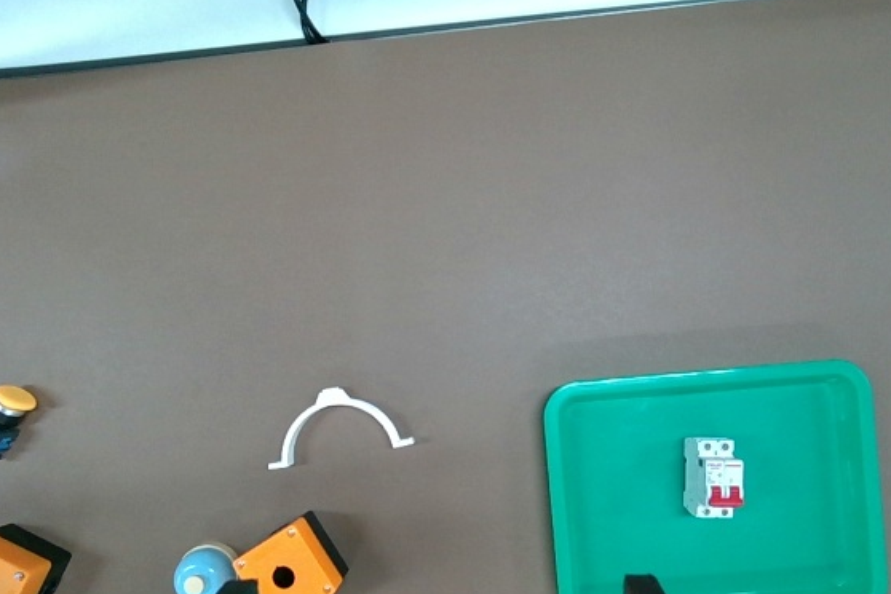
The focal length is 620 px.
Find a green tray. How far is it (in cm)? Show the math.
Pixel: (800, 559)
Edges: (553, 514), (879, 486)
Size in pixels = √((879 - 553)² + (514 - 486)²) = 327 px
Actual size ≈ 33.4 cm
Distance = focal length · actual size / size in pixels = 620 · 33.4 / 327 = 63.3 cm
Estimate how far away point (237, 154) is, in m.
0.656
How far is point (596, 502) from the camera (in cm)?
65.1
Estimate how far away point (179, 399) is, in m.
0.655
